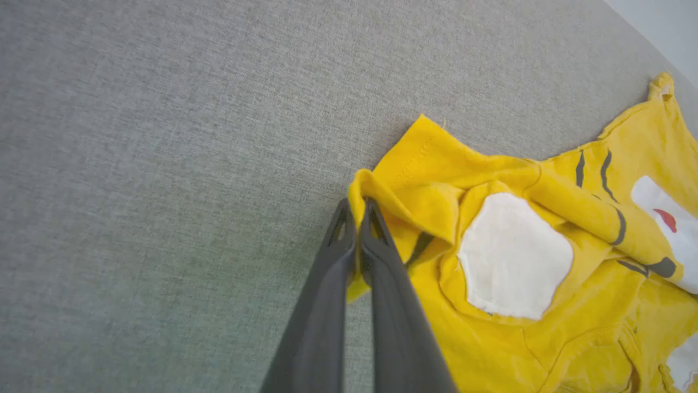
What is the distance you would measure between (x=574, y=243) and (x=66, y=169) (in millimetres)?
247

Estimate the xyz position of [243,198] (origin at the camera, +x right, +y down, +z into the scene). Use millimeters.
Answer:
(-45, 5, 114)

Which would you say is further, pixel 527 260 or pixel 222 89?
pixel 527 260

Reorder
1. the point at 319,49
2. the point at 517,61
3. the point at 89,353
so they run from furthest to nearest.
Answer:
the point at 517,61 → the point at 319,49 → the point at 89,353

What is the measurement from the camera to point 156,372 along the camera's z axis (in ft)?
0.32

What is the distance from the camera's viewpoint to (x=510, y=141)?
168mm

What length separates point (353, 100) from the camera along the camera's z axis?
0.14 meters

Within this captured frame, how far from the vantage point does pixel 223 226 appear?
4.35 inches

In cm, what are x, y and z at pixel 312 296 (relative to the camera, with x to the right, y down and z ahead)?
(-0.9, 2.6, 6.4)

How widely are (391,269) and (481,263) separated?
8.6cm

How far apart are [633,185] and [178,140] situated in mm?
316

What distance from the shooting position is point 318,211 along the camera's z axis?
0.12 meters

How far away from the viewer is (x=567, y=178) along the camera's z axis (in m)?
0.17

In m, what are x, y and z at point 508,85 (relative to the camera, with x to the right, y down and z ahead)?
(0.108, -0.068, 0.177)

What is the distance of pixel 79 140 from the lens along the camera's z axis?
98 millimetres

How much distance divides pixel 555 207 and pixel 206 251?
18.9 cm

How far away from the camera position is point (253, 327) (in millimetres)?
111

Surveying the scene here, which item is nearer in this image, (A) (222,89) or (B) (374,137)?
(A) (222,89)

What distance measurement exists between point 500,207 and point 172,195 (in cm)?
15.5

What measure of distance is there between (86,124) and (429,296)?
165mm

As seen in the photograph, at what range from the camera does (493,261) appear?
13.7 cm

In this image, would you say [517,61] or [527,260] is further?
[517,61]

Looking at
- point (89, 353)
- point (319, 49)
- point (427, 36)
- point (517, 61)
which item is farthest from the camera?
point (517, 61)
